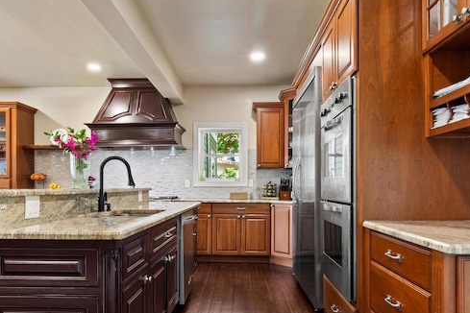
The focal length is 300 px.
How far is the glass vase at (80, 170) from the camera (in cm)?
223.8
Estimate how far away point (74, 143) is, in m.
2.215
